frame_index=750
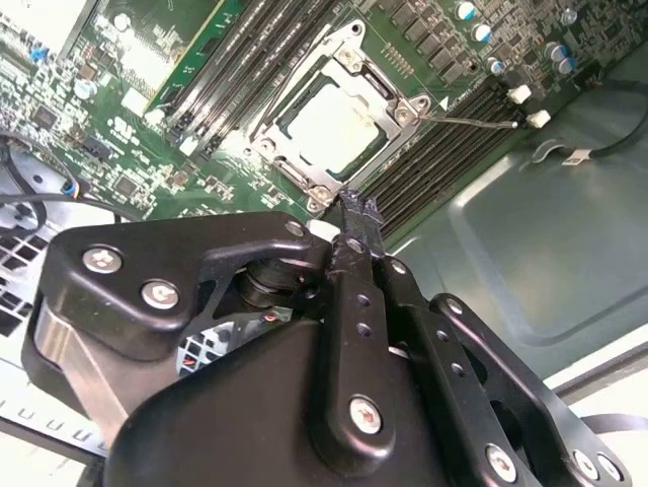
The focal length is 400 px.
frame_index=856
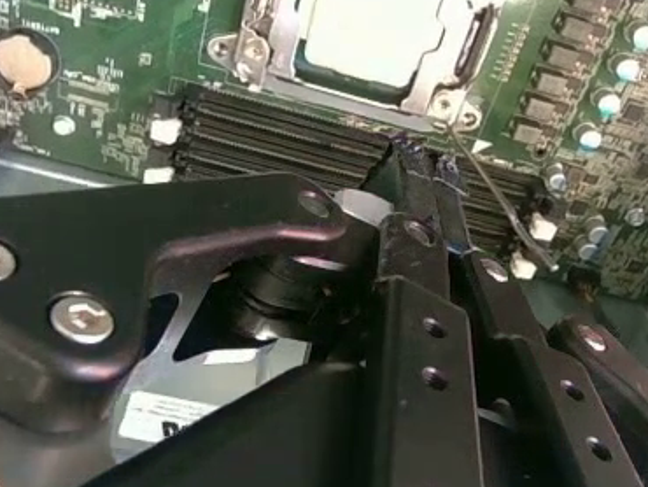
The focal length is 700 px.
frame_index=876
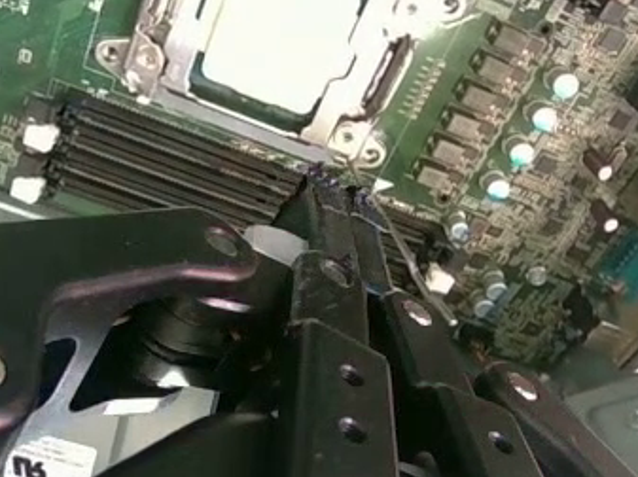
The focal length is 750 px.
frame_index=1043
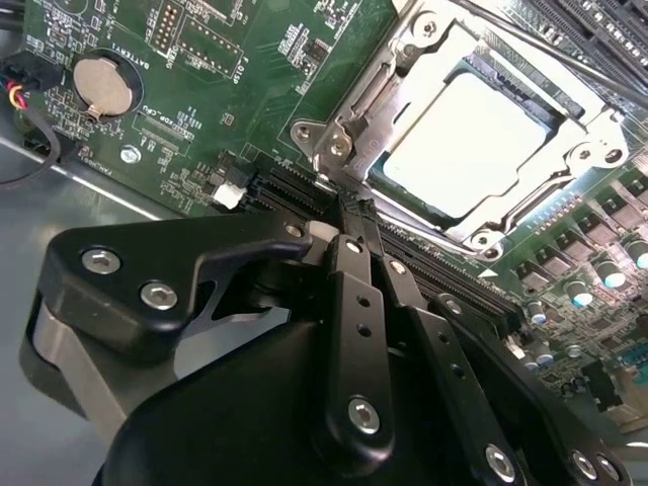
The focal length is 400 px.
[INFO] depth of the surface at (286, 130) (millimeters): 145
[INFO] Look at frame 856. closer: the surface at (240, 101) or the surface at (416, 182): surface at (416, 182)
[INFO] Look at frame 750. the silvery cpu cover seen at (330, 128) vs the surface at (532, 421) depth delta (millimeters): 146
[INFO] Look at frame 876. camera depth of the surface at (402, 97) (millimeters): 254
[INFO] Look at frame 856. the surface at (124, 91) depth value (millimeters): 258
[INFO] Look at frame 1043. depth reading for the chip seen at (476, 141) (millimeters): 133
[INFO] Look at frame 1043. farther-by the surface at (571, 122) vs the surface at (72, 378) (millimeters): 57
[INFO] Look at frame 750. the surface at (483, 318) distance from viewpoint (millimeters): 193
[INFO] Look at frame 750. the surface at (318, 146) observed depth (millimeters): 240
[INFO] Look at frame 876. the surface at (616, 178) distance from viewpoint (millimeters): 274
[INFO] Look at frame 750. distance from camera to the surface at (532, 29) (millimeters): 213
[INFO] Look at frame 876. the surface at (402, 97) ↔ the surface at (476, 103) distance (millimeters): 24
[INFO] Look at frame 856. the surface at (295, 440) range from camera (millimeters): 75
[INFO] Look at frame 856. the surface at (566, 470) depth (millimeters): 77
